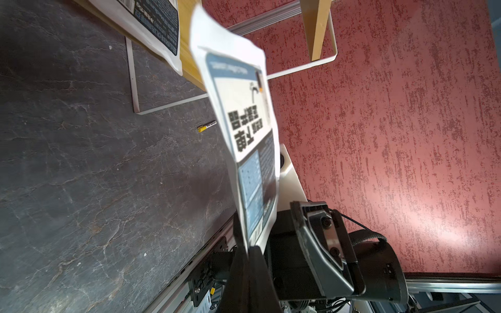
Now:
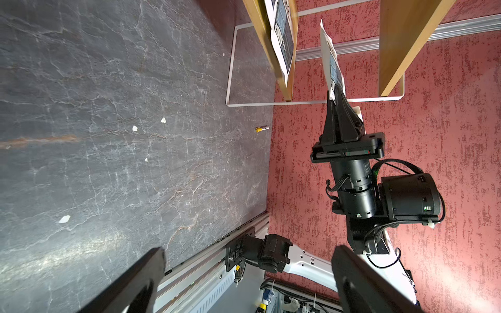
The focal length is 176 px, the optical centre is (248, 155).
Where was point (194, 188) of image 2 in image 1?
[104, 242]
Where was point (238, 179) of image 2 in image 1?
[186, 195]
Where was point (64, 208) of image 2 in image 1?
out of view
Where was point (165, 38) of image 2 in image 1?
out of view
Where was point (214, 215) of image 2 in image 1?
[156, 256]
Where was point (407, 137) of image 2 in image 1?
[357, 96]
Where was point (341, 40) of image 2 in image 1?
[273, 6]
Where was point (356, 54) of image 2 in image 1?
[291, 19]
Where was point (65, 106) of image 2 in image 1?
out of view
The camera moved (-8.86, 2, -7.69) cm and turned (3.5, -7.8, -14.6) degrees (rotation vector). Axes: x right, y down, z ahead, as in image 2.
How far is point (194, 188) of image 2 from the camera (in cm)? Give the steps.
Same point in image 1: (104, 242)
Lens distortion: small, but non-square pixels can throw off triangulation
Estimated depth: about 35.2 cm
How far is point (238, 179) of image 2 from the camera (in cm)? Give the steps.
Same point in image 1: (186, 195)
Lens distortion: small
With the camera's turn undone = (186, 195) rotated by (-3.5, 7.8, 14.6) degrees = (202, 191)
Disparity in x = 202 - 238 = -36 px
Pixels from centre = 202 - 248 = -46 px
Depth = (focal length * move right - pixels from centre * move ahead) / disparity = (176 * (-8.86) - (-46) * (-7.69)) / (-36) = (-1559.36 - 353.74) / (-36) = -1913.1 / (-36) = 53.1 cm
